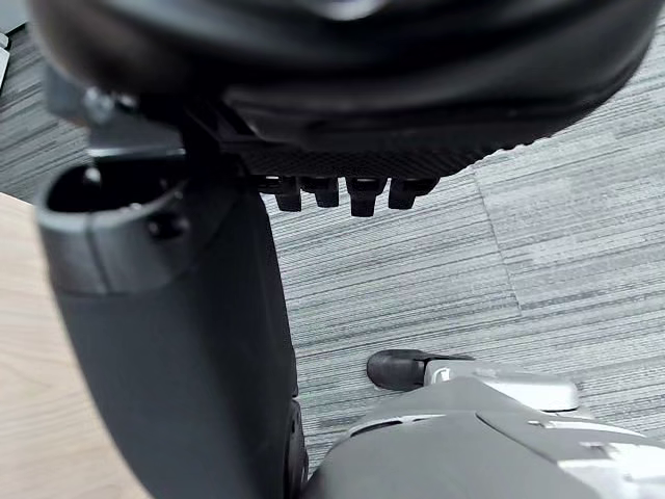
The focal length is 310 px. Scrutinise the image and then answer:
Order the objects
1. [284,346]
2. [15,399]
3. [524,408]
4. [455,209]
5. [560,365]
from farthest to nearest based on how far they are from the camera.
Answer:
[455,209]
[560,365]
[15,399]
[524,408]
[284,346]

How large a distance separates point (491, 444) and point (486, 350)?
55.6 centimetres

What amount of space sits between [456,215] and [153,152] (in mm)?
643

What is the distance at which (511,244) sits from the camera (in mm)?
595

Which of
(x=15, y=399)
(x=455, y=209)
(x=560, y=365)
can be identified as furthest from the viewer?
(x=455, y=209)

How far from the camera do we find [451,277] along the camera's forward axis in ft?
1.99

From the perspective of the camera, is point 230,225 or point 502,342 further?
point 502,342

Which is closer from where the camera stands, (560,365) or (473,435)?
(473,435)

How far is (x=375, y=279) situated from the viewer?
643 millimetres

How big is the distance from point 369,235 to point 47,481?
58.6 centimetres

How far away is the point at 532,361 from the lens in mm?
541

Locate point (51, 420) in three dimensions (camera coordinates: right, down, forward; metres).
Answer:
(-0.324, 0.191, 0.348)

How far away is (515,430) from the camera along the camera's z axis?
78 millimetres

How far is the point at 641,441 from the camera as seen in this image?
0.278 ft

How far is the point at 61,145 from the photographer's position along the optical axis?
94.5 cm

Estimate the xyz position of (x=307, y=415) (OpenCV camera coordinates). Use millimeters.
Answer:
(-62, 318, 610)

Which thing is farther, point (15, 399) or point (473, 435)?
point (15, 399)

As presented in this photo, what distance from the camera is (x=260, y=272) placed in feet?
0.21

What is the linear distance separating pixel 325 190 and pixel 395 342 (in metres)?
0.53

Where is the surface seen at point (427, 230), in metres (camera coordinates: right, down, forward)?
(0.181, -0.044, 0.642)

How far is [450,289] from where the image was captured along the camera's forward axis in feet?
1.98

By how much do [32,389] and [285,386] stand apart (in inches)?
17.07

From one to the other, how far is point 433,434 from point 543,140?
2.372ft
